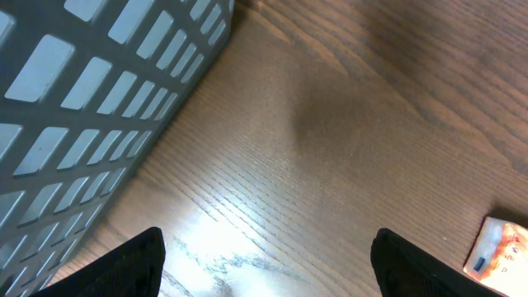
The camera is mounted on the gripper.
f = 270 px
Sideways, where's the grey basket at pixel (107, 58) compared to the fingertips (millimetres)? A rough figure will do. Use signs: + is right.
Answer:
-70
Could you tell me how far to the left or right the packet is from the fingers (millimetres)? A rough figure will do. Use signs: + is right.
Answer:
+190
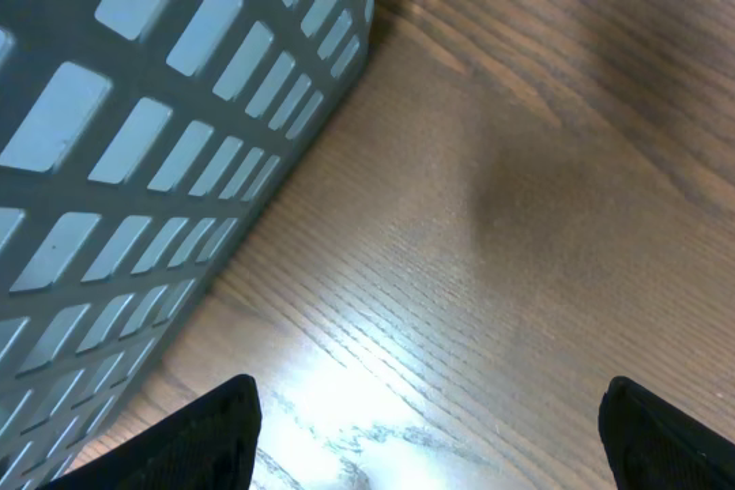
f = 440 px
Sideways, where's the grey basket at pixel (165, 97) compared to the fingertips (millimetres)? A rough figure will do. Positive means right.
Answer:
-70
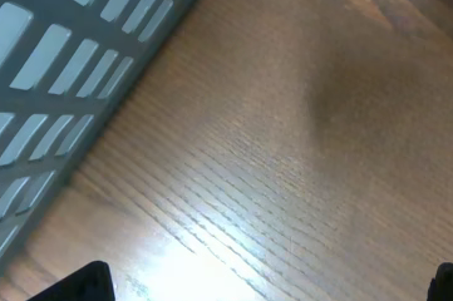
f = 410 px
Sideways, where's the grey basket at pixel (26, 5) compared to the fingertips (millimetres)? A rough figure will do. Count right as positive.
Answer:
-70
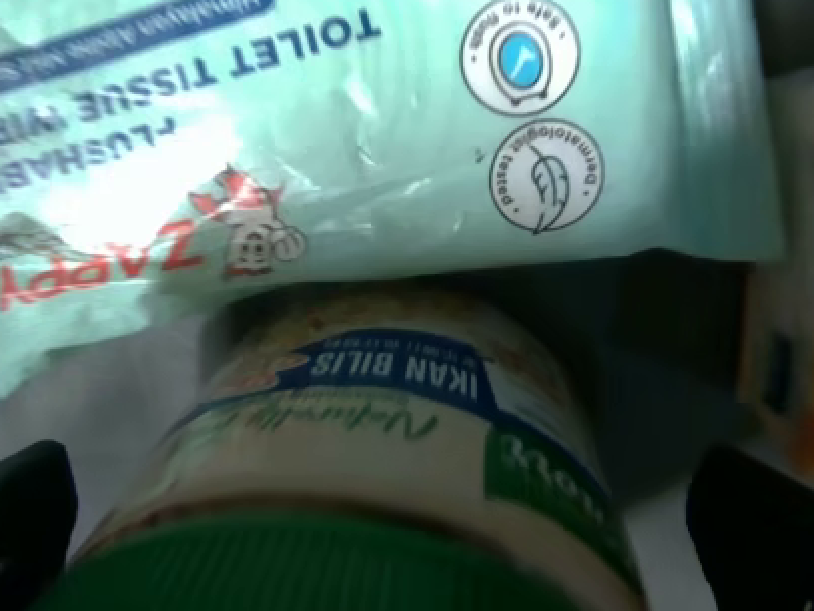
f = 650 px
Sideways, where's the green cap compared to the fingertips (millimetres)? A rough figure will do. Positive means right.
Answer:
-10
